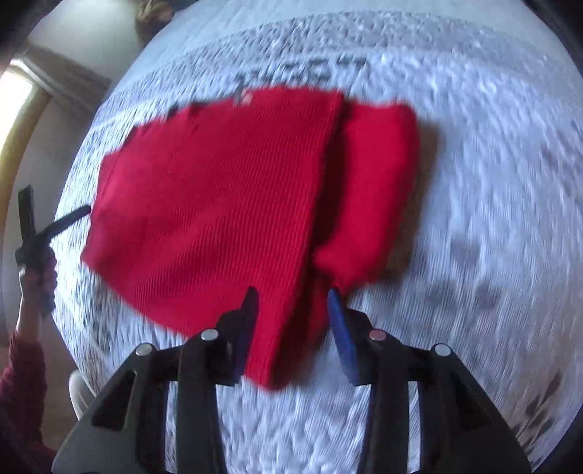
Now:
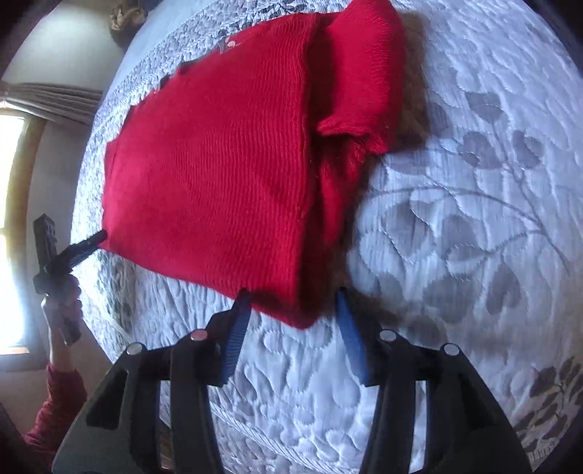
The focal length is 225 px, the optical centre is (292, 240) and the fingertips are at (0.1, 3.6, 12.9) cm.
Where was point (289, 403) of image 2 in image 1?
[257, 445]
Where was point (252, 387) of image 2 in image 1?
[227, 430]
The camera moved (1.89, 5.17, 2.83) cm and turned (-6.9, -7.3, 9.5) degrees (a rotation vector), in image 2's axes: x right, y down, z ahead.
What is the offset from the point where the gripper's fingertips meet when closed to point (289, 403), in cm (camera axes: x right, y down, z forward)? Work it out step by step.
Match in image 1: (257, 445)
Lens distortion: large, but it mostly cancels out here
Corrected for the turn = (257, 445) rotated by (6.9, 7.3, -9.5) degrees = (317, 400)
Parallax in x = 317 - 289 = 28 px
Pixels from centre = 317 - 292 = 25 px
Depth = (focal length * move right - pixels from centre * move ahead) / parallax = (225 * 1.89 - 25 * 2.83) / 28 = (425.25 - 70.75) / 28 = 354.5 / 28 = 12.7 cm
Right of the camera: about -0.2 cm
Down from the camera: about 11.4 cm
From the fingertips = (right, down, depth) - fingertips = (-0.2, 11.4, 12.7) - (0.1, 3.6, 12.9) = (-0.3, 7.8, -0.2) cm
Would the fingertips close on that exact spot? no
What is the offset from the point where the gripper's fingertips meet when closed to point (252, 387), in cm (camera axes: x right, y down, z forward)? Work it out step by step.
Match in image 1: (227, 430)
Lens distortion: too large to triangulate
Depth: about 14.6 cm
Right of the camera: about -3.1 cm
Down from the camera: about 11.5 cm
From the fingertips = (right, down, depth) - fingertips = (-3.1, 11.5, 14.6) - (0.1, 3.6, 12.9) = (-3.2, 7.9, 1.7) cm
Would the fingertips close on that exact spot? no
